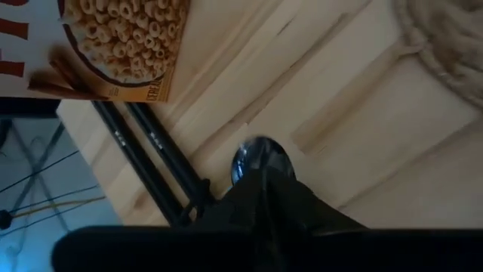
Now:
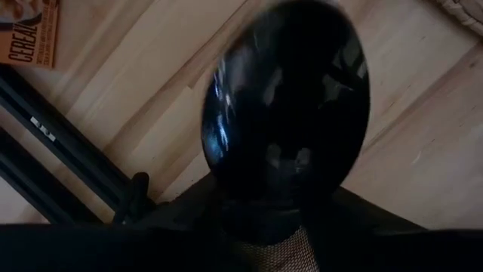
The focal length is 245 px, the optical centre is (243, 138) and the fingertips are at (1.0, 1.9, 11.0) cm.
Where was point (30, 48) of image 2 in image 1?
[156, 93]
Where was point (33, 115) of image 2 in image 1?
[152, 131]
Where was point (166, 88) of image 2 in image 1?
[232, 122]
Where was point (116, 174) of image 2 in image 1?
[193, 175]
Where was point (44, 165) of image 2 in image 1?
[154, 163]
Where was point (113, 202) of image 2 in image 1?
[188, 192]
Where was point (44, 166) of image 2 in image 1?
[154, 164]
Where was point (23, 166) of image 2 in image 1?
[143, 162]
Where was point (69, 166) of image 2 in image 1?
[168, 166]
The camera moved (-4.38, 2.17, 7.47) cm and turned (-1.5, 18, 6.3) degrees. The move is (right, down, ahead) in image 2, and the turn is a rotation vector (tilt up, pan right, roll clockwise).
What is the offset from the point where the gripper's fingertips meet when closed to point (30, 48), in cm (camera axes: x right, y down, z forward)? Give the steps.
Match in image 1: (156, 93)
Lens distortion: small
Without the rotation = (156, 93) rotated by (1.5, -18, -6.3) degrees = (48, 94)
Parallax in y = 94 - 48 = 46 px
Pixels from centre = 94 - 138 = -44 px
Depth = (focal length · move down - pixels from centre · move ahead) / parallax = (245 · 2.17 - (-44) · 7.47) / 46 = (531.65 - (-328.68)) / 46 = 860.33 / 46 = 18.7 cm
Right of the camera = (x - centre x) · depth / focal length = (30 - 243) · 18.7 / 245 = -16.3 cm
Down from the camera = (y - centre y) · depth / focal length = (48 - 138) · 18.7 / 245 = -6.9 cm
Offset = (right, down, depth) - fingertips = (-16.3, -6.9, 18.7) - (1.0, 1.9, 11.0) = (-17.3, -8.8, 7.7) cm
If I closed now, would that point be between the fingertips? no
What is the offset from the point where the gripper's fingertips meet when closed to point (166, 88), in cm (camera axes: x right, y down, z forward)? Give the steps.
Match in image 1: (232, 122)
Lens distortion: small
Without the rotation = (232, 122) rotated by (1.5, -18, -6.3) degrees = (149, 120)
Parallax in y = 120 - 88 = 32 px
Pixels from centre = 120 - 138 = -18 px
Depth = (focal length · move down - pixels from centre · move ahead) / parallax = (245 · 2.17 - (-18) · 7.47) / 32 = (531.65 - (-134.46)) / 32 = 666.11 / 32 = 20.8 cm
Right of the camera = (x - centre x) · depth / focal length = (166 - 243) · 20.8 / 245 = -6.5 cm
Down from the camera = (y - centre y) · depth / focal length = (88 - 138) · 20.8 / 245 = -4.2 cm
Offset = (right, down, depth) - fingertips = (-6.5, -4.2, 20.8) - (1.0, 1.9, 11.0) = (-7.5, -6.1, 9.8) cm
If I closed now, would that point be between the fingertips? no
